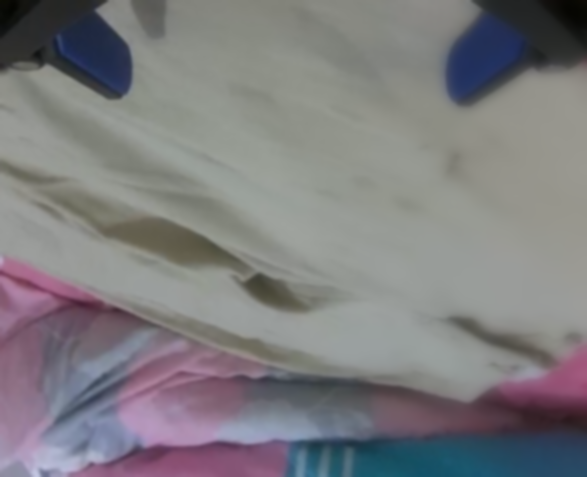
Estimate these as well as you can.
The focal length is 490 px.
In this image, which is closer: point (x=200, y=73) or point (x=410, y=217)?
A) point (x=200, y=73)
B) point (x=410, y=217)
A
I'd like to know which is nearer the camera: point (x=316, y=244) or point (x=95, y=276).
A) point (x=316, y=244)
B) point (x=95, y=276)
A
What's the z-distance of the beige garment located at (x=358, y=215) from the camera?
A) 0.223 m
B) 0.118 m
A
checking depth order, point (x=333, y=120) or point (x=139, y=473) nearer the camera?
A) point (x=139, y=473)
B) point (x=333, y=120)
B
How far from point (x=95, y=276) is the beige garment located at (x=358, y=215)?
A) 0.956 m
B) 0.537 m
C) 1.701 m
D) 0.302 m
D
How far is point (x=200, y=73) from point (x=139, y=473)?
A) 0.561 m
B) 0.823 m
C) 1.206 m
A
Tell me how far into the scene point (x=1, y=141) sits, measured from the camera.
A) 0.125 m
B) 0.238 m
B
